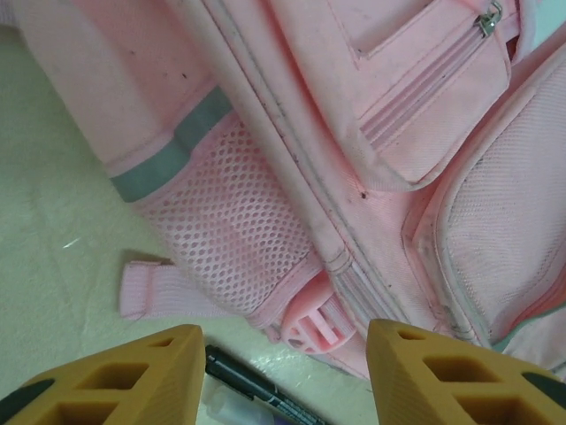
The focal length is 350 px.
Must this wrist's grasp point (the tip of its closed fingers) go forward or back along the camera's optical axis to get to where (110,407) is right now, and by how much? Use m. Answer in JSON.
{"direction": "back", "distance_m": 0.035}

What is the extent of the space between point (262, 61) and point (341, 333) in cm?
11.3

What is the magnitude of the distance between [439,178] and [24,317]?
0.597 ft

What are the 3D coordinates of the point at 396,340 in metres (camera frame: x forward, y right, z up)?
(0.077, 0.026, -0.028)

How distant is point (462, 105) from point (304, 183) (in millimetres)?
82

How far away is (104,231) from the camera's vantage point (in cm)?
14.7

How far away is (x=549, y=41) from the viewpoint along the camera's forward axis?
183 millimetres

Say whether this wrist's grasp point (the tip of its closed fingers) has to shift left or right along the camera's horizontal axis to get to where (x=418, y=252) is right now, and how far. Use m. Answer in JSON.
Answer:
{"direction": "right", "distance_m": 0.060}

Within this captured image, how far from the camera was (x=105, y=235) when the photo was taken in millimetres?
147

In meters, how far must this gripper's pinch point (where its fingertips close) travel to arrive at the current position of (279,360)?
0.115

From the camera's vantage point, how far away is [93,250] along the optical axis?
14.5cm

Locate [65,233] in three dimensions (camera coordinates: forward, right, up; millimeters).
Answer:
(140, -87, -8)

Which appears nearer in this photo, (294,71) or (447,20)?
(294,71)

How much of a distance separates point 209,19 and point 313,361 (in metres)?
0.187

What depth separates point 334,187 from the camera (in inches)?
4.79

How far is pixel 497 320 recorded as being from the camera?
17.9 centimetres

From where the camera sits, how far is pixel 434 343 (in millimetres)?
75

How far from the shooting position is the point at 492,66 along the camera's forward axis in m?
0.154

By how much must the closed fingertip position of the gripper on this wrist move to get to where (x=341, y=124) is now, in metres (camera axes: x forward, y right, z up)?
(0.022, 0.019, 0.064)

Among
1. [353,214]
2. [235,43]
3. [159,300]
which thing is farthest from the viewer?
[159,300]

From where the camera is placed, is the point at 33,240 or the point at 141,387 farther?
the point at 33,240

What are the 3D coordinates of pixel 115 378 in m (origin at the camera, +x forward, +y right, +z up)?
(0.073, -0.035, -0.035)

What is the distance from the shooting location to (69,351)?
14.5 cm

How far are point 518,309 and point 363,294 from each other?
109 millimetres

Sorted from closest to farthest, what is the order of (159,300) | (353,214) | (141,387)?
(141,387), (353,214), (159,300)

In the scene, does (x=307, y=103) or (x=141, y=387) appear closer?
(x=141, y=387)

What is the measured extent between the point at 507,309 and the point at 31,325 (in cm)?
22.4
